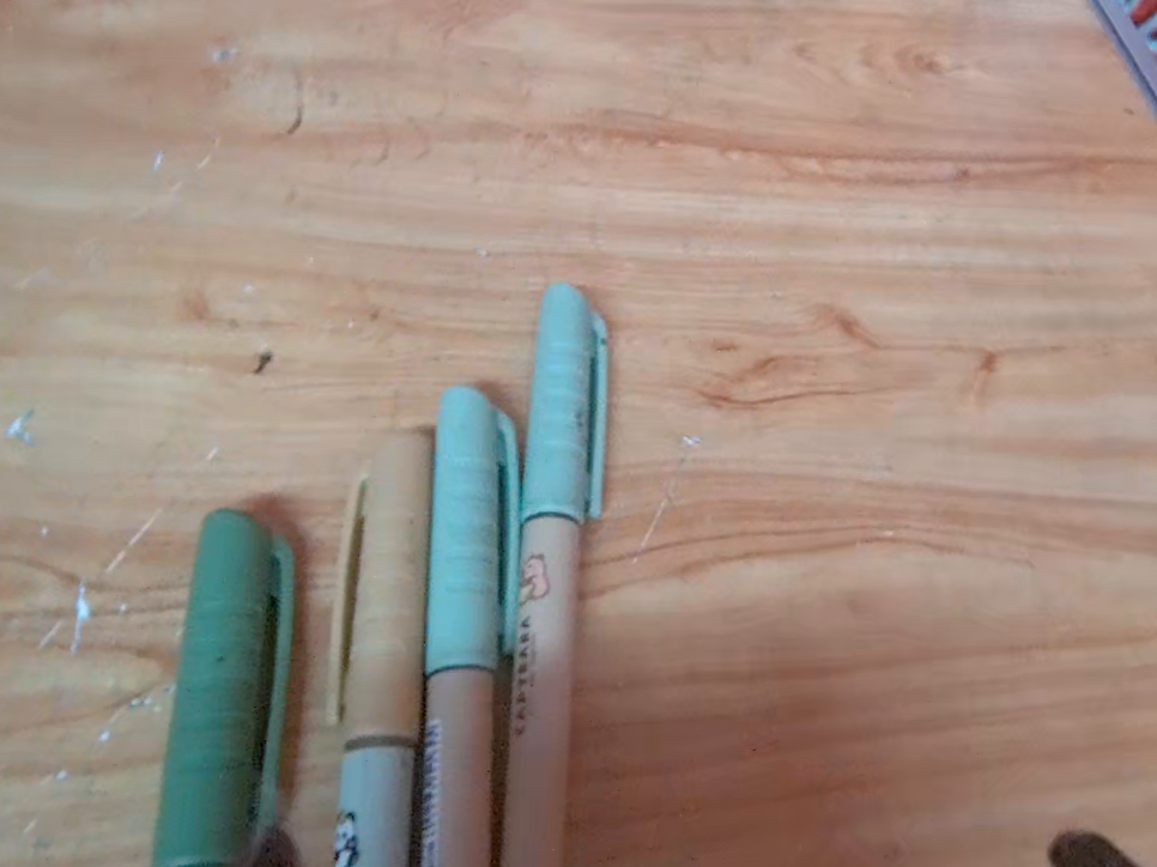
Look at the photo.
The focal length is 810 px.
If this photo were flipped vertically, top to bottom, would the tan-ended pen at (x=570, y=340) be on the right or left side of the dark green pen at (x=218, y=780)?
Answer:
Right
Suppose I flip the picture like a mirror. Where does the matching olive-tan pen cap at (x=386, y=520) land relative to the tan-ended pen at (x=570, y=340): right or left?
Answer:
Right
